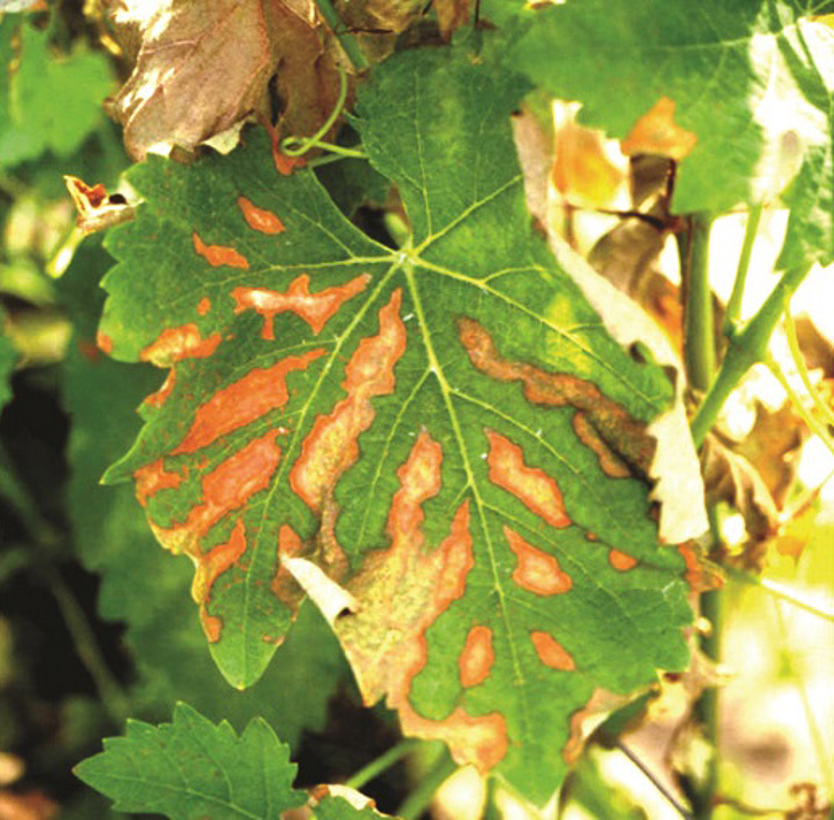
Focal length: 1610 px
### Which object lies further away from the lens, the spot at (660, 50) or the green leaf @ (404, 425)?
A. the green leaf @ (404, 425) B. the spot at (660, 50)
A

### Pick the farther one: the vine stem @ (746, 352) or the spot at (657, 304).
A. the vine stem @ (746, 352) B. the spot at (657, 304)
B

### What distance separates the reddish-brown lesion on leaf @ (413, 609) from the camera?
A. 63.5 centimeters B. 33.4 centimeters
B

